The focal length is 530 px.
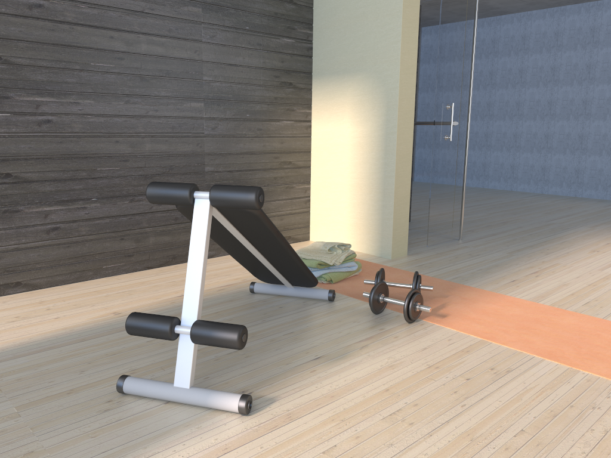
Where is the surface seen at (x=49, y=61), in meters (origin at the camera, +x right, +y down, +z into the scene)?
(-1.43, -0.94, 2.96)

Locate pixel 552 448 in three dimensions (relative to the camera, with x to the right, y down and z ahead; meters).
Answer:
(0.75, 0.67, 1.61)

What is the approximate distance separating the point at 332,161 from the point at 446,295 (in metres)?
1.62

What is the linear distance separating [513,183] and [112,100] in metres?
7.05

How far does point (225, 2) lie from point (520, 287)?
8.94 ft

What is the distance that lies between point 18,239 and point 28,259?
13cm

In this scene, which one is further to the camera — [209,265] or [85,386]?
[209,265]

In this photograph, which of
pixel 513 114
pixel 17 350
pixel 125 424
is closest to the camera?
pixel 125 424

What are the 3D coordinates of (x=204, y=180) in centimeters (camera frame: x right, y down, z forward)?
(-72, -35, 376)

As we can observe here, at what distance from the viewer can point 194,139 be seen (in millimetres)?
3656

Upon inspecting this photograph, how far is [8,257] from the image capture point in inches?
117

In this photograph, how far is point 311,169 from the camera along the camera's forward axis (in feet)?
14.6

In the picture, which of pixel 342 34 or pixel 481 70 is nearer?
pixel 342 34

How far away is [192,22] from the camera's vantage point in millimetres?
3520

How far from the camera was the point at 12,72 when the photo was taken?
9.32 feet

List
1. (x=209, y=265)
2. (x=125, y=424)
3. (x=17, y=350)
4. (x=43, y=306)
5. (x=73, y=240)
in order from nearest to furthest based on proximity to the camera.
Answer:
(x=125, y=424) → (x=17, y=350) → (x=43, y=306) → (x=73, y=240) → (x=209, y=265)

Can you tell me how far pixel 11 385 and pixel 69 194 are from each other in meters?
1.45

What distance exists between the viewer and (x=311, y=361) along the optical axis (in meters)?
2.20

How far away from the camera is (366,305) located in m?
2.90

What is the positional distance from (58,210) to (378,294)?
192 cm

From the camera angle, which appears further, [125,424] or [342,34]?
[342,34]

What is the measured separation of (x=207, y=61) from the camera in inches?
143

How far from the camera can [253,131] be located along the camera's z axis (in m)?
3.99
